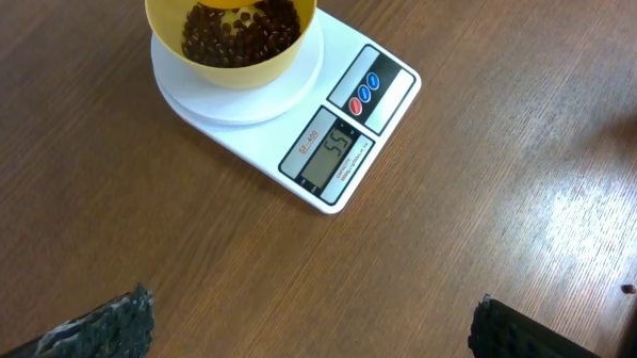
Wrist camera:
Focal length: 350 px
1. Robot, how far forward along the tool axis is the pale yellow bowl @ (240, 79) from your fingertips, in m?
Approx. 0.175 metres.
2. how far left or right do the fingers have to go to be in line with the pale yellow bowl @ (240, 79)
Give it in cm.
Close to 5.3 centimetres left.
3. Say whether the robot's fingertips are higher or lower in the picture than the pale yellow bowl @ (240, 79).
In the picture, the robot's fingertips appear lower than the pale yellow bowl @ (240, 79).
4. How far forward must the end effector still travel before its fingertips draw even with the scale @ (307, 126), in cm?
Still 21.4 centimetres.
